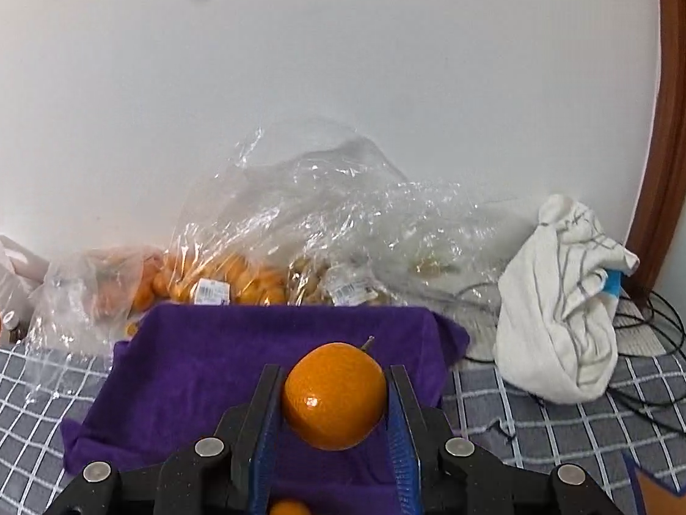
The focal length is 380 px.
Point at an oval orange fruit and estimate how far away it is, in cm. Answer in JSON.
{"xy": [335, 394], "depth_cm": 9.9}
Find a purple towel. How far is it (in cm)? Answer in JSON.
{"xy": [192, 361], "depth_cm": 39.5}
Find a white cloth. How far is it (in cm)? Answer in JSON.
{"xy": [556, 334], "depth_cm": 29.3}
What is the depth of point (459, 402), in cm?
32.8
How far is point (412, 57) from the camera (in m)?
0.372
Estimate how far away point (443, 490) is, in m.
0.066
